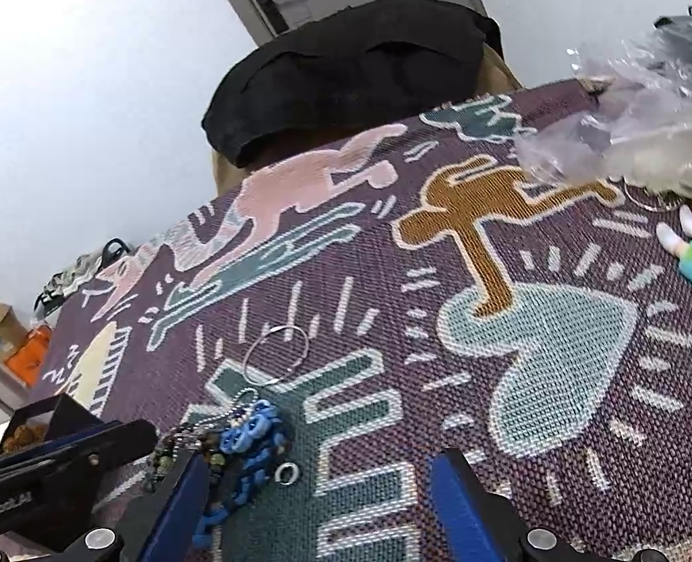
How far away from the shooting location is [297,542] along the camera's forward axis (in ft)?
0.538

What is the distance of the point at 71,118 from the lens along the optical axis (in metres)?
1.424

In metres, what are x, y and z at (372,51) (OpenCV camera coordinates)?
(0.044, -0.349, 0.559)

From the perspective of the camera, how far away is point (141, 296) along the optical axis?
1.487ft

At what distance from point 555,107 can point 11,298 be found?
2.669 meters

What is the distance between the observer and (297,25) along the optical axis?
1.366 m

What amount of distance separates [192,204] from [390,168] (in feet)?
5.119

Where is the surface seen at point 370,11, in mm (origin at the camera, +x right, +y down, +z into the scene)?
(47, -445, 575)

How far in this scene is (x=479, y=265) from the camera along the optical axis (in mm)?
254

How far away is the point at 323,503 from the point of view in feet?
0.573

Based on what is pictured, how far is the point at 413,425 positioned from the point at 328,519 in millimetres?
61

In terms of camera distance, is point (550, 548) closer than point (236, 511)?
Yes

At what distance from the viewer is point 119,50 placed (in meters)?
1.307

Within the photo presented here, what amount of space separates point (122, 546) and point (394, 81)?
60.8 centimetres

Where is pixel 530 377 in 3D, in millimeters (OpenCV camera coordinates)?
(89, 43, 181)

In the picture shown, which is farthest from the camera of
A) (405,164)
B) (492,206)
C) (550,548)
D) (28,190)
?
(28,190)

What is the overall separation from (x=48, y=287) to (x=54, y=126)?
802mm

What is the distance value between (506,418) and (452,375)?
0.039 meters

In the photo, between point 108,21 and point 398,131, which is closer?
point 398,131

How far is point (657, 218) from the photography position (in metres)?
0.217

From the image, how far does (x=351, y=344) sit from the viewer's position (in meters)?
0.249

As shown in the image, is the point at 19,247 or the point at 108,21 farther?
the point at 19,247

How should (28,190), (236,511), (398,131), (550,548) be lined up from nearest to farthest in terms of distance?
1. (550,548)
2. (236,511)
3. (398,131)
4. (28,190)
